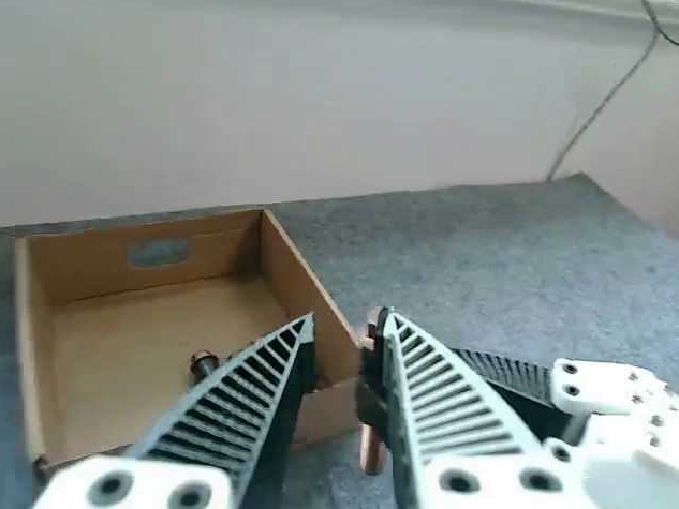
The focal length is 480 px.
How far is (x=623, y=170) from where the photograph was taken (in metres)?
0.79

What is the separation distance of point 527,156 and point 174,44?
18.89 inches

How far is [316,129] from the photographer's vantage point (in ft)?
1.66

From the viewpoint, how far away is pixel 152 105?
16.73 inches

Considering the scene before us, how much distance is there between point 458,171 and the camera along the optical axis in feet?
2.07

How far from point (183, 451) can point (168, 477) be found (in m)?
0.01

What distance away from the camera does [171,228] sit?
0.37 meters

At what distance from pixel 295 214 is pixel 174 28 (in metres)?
0.21

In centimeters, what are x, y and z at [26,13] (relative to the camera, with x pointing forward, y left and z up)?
(34.6, 22.5, 17.4)

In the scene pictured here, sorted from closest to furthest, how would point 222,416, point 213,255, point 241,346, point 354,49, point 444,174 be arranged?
1. point 222,416
2. point 241,346
3. point 213,255
4. point 354,49
5. point 444,174

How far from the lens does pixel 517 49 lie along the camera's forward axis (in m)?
0.55

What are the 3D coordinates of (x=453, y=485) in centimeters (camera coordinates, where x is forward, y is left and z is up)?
(7.3, -1.7, -3.5)

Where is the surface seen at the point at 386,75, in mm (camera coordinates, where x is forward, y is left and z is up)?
(504, -49, 186)

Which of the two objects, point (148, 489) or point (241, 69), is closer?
point (148, 489)

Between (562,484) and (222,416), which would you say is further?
(222,416)

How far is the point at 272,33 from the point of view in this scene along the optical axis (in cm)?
43.0

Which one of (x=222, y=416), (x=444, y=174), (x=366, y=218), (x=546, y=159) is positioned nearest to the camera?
(x=222, y=416)

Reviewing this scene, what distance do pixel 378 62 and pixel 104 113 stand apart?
0.26 m

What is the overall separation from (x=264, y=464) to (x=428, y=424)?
29mm

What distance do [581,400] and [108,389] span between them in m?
0.28

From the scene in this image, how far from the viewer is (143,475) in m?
0.07

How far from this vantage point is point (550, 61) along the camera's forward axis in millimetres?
585

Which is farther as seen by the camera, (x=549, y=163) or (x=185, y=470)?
(x=549, y=163)
